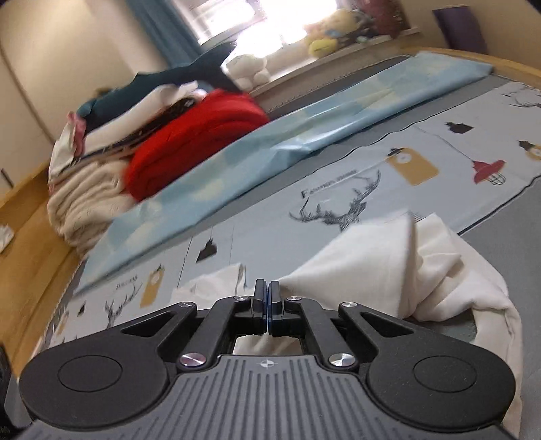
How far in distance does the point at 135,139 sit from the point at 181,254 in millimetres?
589

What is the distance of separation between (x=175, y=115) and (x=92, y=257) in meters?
0.740

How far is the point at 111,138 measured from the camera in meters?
0.865

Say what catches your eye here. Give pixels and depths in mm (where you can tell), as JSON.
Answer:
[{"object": "white garment", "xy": [389, 267], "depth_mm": 168}, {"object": "light blue folded sheet", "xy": [271, 146]}]

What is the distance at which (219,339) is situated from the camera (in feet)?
0.221

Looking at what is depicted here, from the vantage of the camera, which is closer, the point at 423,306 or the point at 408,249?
the point at 408,249

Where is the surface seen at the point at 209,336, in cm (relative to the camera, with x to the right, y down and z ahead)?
(-1.7, 3.2, 6.9)

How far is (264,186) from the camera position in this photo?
638 mm

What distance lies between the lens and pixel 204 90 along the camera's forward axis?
0.909 metres

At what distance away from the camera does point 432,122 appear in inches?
17.74

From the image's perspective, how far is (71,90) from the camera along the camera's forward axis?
1.033 meters

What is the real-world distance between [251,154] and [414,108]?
0.510 meters

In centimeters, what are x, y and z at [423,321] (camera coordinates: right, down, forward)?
(15.0, 9.0, 19.8)

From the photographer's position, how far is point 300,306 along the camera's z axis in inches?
3.75

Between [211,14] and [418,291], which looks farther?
[211,14]

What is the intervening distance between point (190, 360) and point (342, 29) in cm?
149.5

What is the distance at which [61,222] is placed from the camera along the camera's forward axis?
40.51 inches
